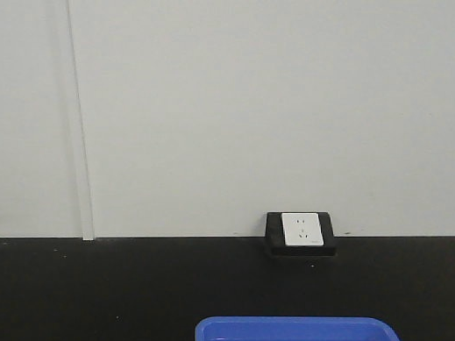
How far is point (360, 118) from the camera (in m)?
0.96
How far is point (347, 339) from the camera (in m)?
0.74
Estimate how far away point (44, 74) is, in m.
0.91
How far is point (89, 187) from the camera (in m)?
1.00
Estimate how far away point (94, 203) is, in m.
1.02
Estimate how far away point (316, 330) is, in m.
0.75
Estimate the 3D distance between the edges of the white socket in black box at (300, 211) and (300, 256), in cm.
11.0
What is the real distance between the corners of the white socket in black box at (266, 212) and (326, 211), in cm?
14.3
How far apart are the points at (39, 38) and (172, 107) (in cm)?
30.1
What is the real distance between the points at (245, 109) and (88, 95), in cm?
33.9
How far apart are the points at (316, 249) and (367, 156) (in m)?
0.25
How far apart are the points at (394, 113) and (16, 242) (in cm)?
93.4
